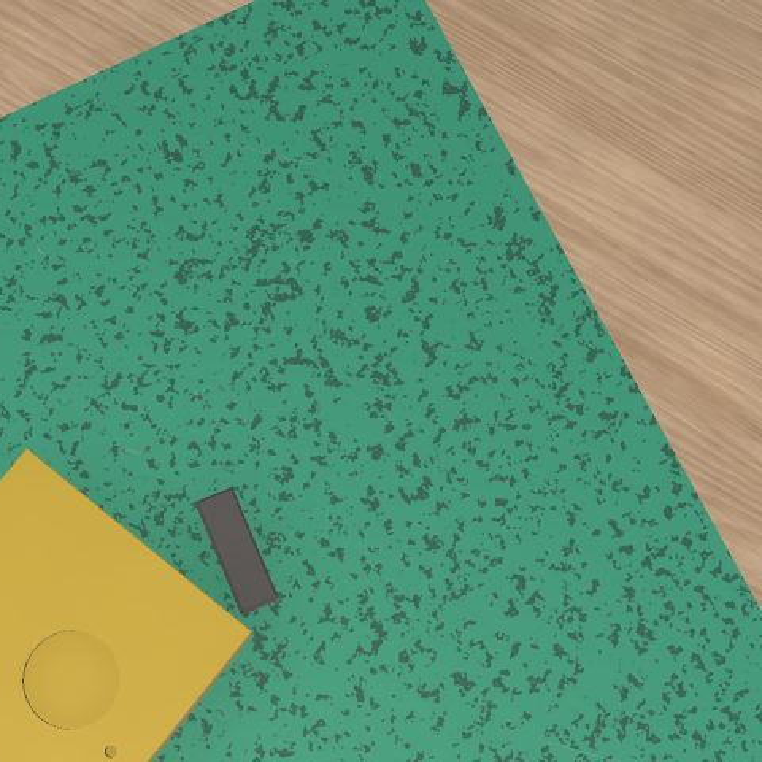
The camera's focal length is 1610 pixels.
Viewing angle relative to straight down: 12°
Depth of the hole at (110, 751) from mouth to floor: 1.0 cm
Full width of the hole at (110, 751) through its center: 0.5 cm
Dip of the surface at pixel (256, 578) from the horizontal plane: 0°
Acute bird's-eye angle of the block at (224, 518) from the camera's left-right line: 66°
